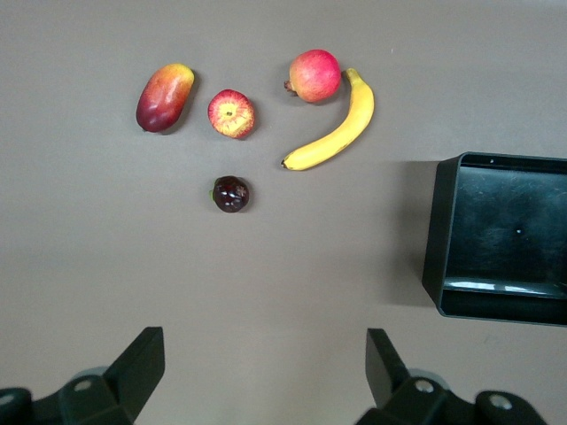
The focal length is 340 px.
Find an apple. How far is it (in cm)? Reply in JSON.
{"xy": [231, 110], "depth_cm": 51.9}
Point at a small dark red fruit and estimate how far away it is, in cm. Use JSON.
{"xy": [229, 194], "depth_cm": 54.9}
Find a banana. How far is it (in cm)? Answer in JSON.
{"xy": [310, 155], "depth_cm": 55.0}
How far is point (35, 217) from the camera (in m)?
0.625
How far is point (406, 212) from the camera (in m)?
0.589
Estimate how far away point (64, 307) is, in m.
0.648
